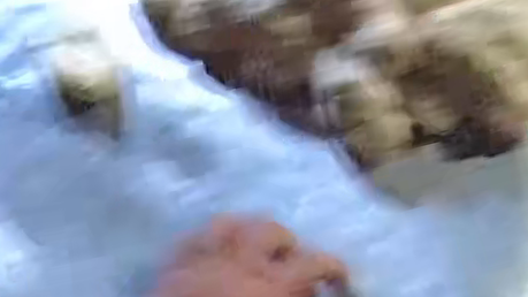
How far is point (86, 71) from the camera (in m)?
0.56
